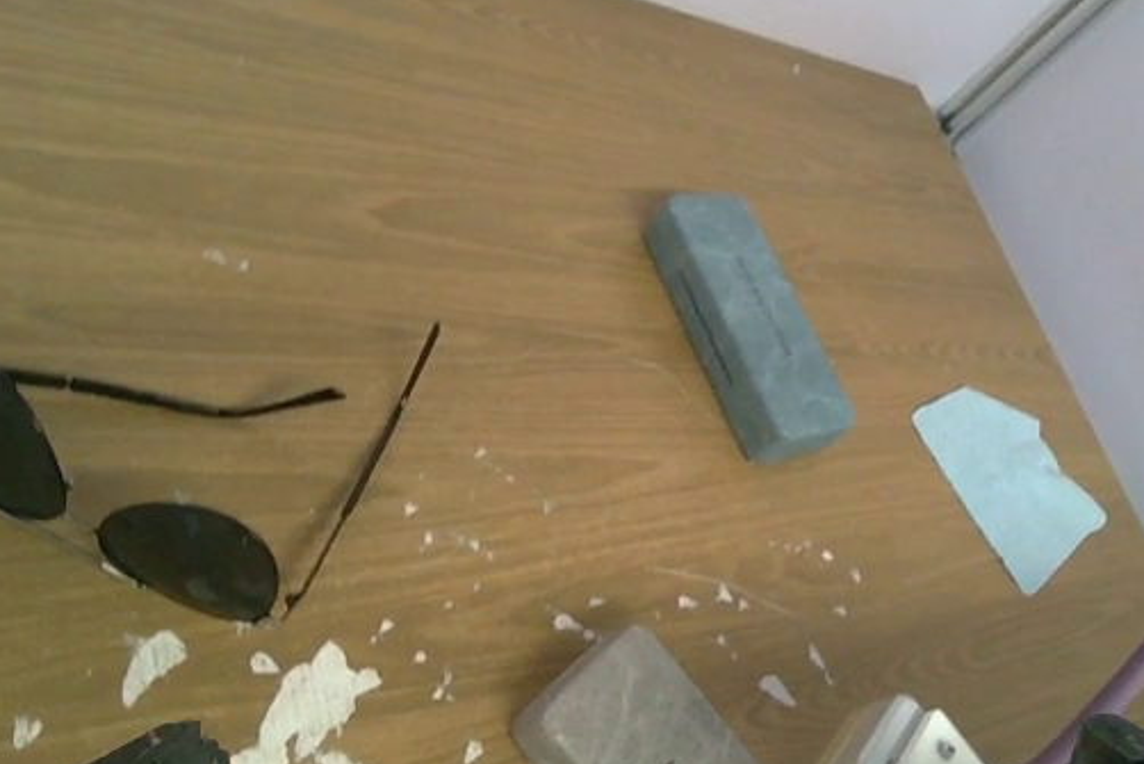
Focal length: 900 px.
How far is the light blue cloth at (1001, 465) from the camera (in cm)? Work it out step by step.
Physical size ≈ 13.8 cm
Edge pixels: (951, 394), (1067, 557)
Size in pixels = sqrt((1067 - 951)^2 + (557 - 394)^2) = 200 px
Depth = focal length * physical size / size in pixels = 900 * 13.8 / 200 = 62.1 cm
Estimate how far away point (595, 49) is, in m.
0.59
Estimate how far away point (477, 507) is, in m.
0.40
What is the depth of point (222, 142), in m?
0.41
